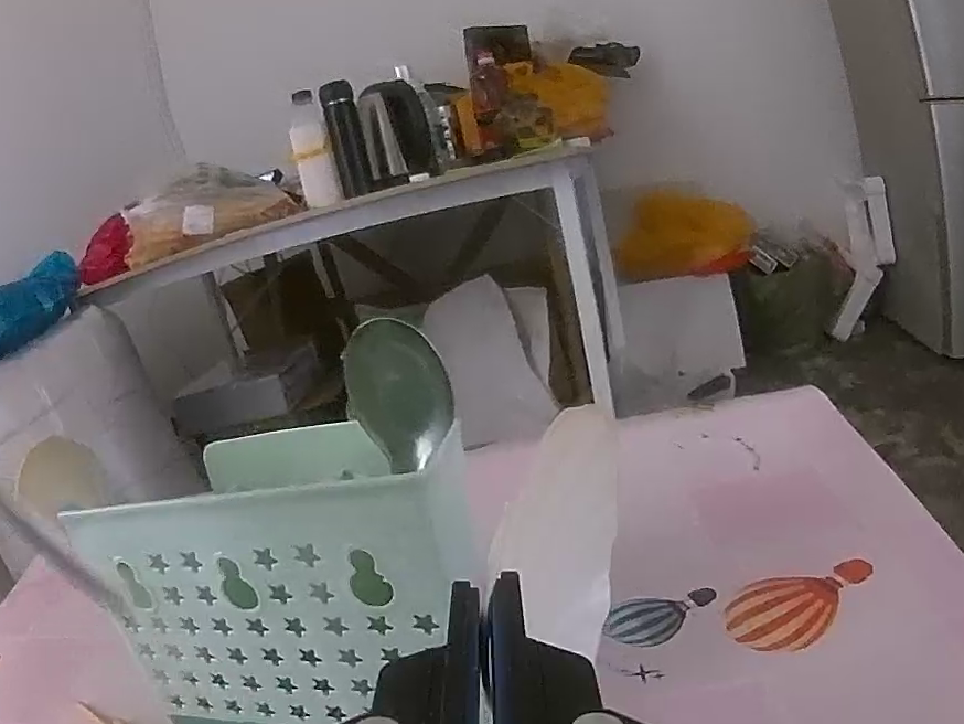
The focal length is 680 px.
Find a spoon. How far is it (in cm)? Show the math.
Pixel: (397, 386)
Edges: (354, 333), (440, 444)
Size in pixels = √((440 - 354)² + (444 - 333)²) = 140 px
Actual size ≈ 4.9 cm
Depth = focal length × actual size / size in pixels = 680 × 4.9 / 140 = 23.8 cm
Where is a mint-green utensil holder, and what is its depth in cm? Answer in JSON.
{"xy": [275, 591], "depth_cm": 24.2}
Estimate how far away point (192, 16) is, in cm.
215.5
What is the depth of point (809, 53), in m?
1.780
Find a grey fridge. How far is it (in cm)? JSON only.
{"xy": [949, 18], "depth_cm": 117.6}
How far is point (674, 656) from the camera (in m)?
0.304
